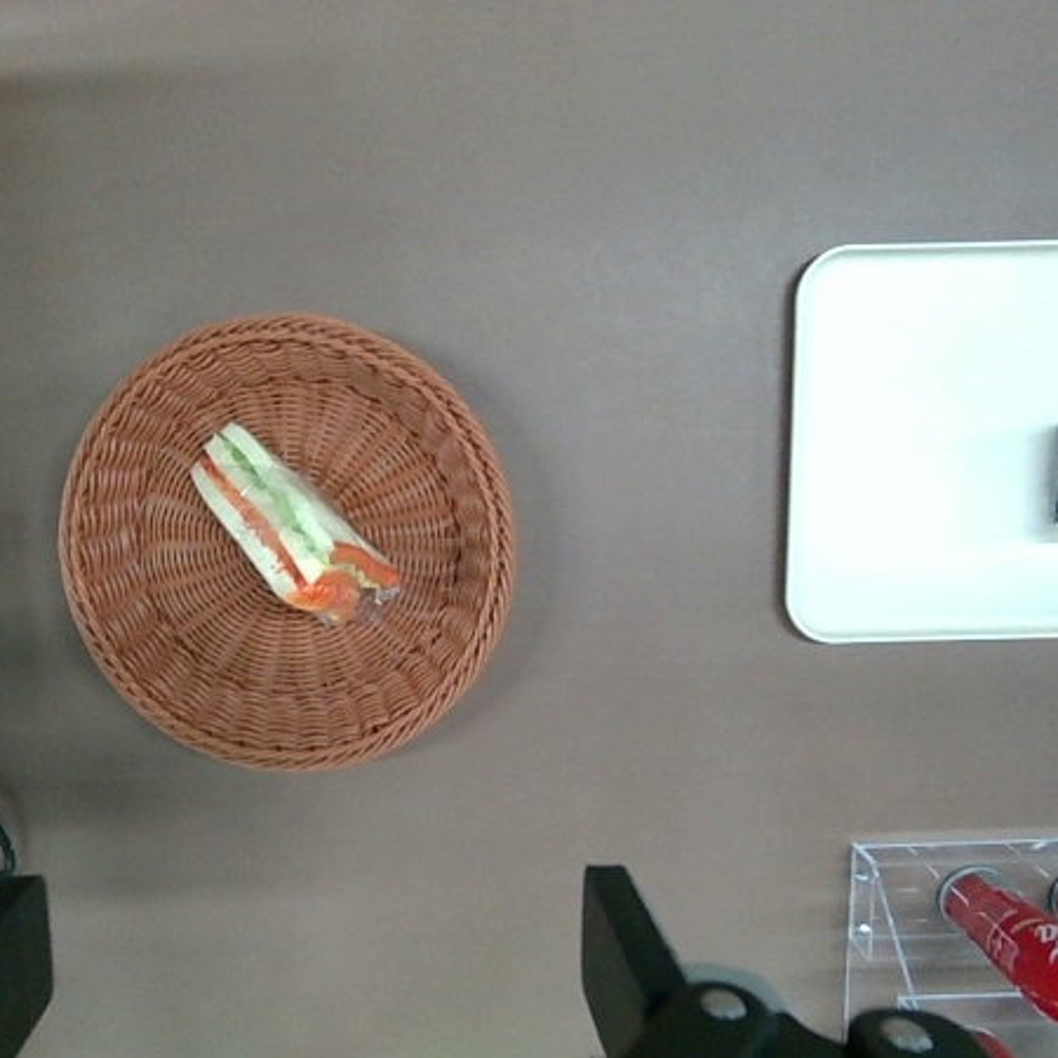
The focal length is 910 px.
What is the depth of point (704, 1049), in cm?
9.7
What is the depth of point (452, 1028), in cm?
69.3
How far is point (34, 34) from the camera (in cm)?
58.5
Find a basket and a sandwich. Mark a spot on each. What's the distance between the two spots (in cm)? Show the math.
Basket: at (144, 635), depth ≈ 61.7 cm
Sandwich: at (295, 520), depth ≈ 52.8 cm
Gap in the image plane ≈ 13.7 cm
Depth gap = 61.7 − 52.8 = 8.9 cm
Total distance = √(gap in the image plane² + depth gap²) = √(13.7² + 8.9²) = 16.3 cm
